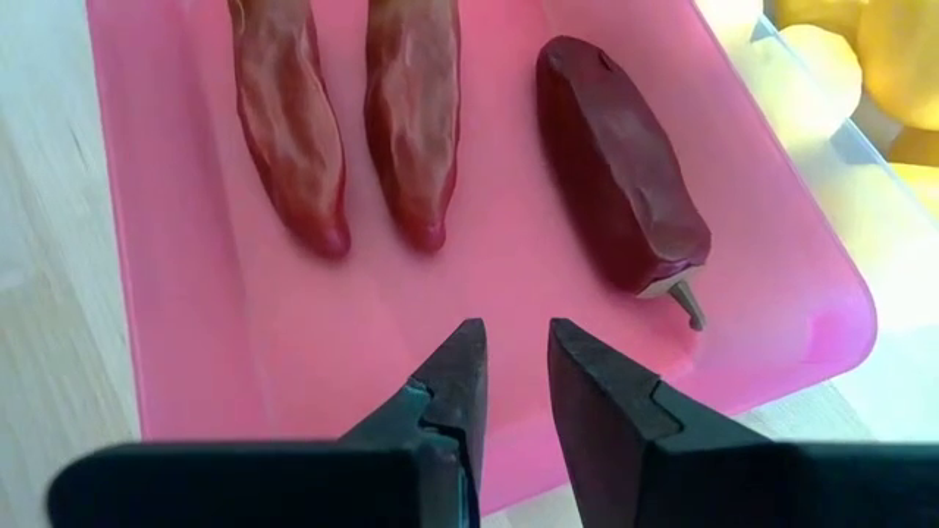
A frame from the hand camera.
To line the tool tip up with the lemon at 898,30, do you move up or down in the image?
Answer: up
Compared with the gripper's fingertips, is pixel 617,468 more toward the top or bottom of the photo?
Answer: bottom
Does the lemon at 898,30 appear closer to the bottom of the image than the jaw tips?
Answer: no
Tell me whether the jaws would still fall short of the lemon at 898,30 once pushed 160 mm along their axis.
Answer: no
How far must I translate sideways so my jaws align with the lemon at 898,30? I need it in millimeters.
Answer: 150 mm right
